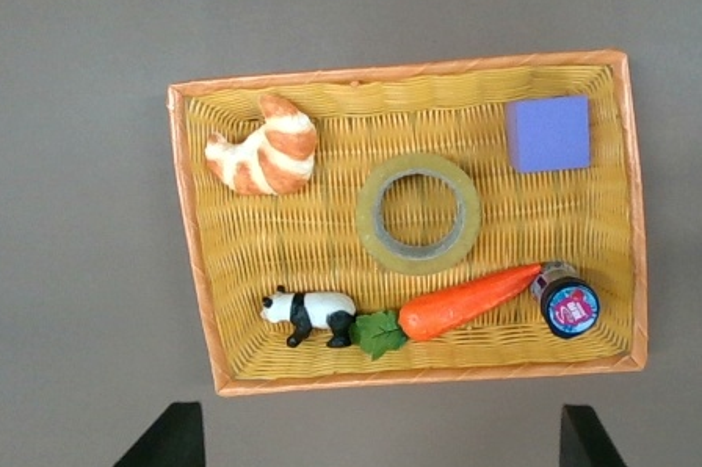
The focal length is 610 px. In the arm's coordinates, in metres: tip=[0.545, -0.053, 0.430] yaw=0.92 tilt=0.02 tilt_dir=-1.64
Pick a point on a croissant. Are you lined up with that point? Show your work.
Croissant: pixel (275, 159)
Where the gripper would land: (418, 231)
Gap right in the image ≈ -0.124 m
Gap up in the image ≈ 0.072 m
Image right, in the arm's axes = (cos(yaw), sin(yaw)) = (cos(0.92), sin(0.92)) = (0.606, 0.796)
Image up, in the arm's axes = (-sin(yaw), cos(yaw)) = (-0.796, 0.606)
Move = gap right · image right + gap up · image up = -0.124 · (0.606, 0.796) + 0.072 · (-0.796, 0.606) = (-0.132, -0.055) m
Target = tip + move = (0.545, -0.053) + (-0.132, -0.055) = (0.413, -0.108) m
Length of the move = √((-0.132)² + (-0.055)²) = 0.143 m
Lined up (within 0.02 m)? 0.143 ≥ 0.02, so no
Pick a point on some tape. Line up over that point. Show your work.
Tape: pixel (403, 259)
Where the gripper would land: (418, 231)
Gap right in the image ≈ -0.013 m
Gap up in the image ≈ -0.020 m
Image right, in the arm's axes = (cos(yaw), sin(yaw)) = (cos(0.92), sin(0.92)) = (0.606, 0.796)
Image up, in the arm's axes = (-sin(yaw), cos(yaw)) = (-0.796, 0.606)
Move = gap right · image right + gap up · image up = -0.013 · (0.606, 0.796) + (-0.020) · (-0.796, 0.606) = (0.008, -0.022) m
Target = tip + move = (0.545, -0.053) + (0.008, -0.022) = (0.553, -0.075) m
Length of the move = √(0.008² + (-0.022)²) = 0.023 m
Lined up before the move (within 0.02 m)? 0.023 ≥ 0.02, so no
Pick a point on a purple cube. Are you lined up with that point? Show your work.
Purple cube: pixel (546, 127)
Where the gripper would land: (418, 231)
Gap right in the image ≈ 0.112 m
Gap up in the image ≈ 0.095 m
Image right, in the arm's axes = (cos(yaw), sin(yaw)) = (cos(0.92), sin(0.92)) = (0.606, 0.796)
Image up, in the arm's axes = (-sin(yaw), cos(yaw)) = (-0.796, 0.606)
Move = gap right · image right + gap up · image up = 0.112 · (0.606, 0.796) + 0.095 · (-0.796, 0.606) = (-0.008, 0.147) m
Target = tip + move = (0.545, -0.053) + (-0.008, 0.147) = (0.537, 0.094) m
Length of the move = √((-0.008)² + 0.147²) = 0.147 m
Lined up (within 0.02 m)? 0.147 ≥ 0.02, so no
